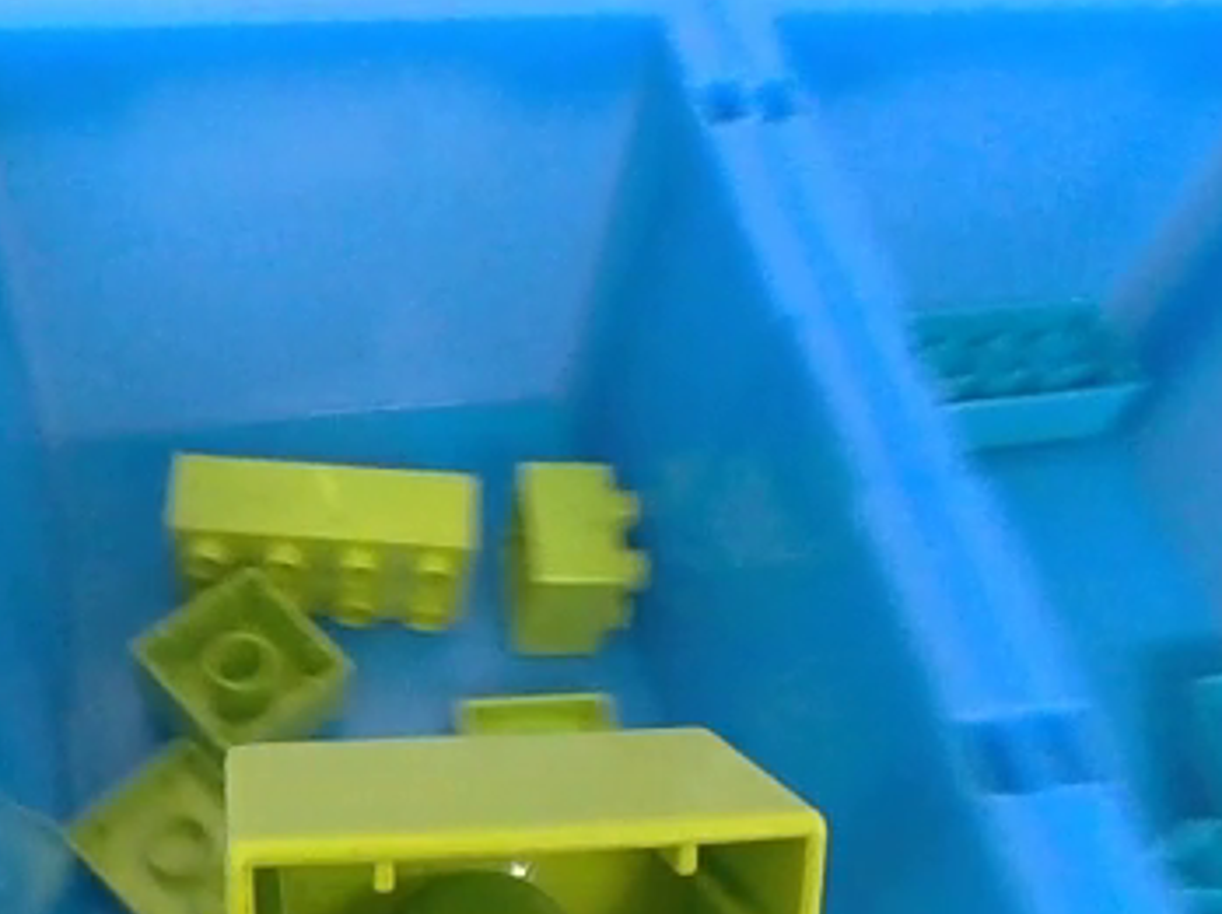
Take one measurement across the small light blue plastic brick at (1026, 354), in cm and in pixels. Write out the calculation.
Actual span ≈ 3.6 cm
Edges: (1024, 306), (1031, 442)
Span in pixels = sqrt((1031 - 1024)^2 + (442 - 306)^2) = 136 px
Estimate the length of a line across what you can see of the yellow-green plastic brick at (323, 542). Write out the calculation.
Actual span ≈ 6.3 cm
Edges: (169, 531), (473, 553)
Span in pixels = sqrt((473 - 169)^2 + (553 - 531)^2) = 305 px
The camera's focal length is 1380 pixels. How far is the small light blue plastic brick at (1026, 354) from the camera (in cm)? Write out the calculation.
Distance from the camera = focal length * actual span / span in pixels = 1380 * 3.6 / 136 = 36.5 cm
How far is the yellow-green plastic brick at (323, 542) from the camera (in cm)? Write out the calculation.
Distance from the camera = focal length * actual span / span in pixels = 1380 * 6.3 / 305 = 28.5 cm
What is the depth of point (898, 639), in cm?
20.5
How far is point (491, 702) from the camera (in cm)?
29.3
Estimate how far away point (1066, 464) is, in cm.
36.7
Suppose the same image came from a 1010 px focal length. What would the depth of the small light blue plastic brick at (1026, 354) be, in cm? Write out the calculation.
Distance from the camera = focal length * actual span / span in pixels = 1010 * 3.6 / 136 = 26.7 cm
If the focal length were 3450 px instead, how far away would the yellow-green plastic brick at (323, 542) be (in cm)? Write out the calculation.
Distance from the camera = focal length * actual span / span in pixels = 3450 * 6.3 / 305 = 71.3 cm
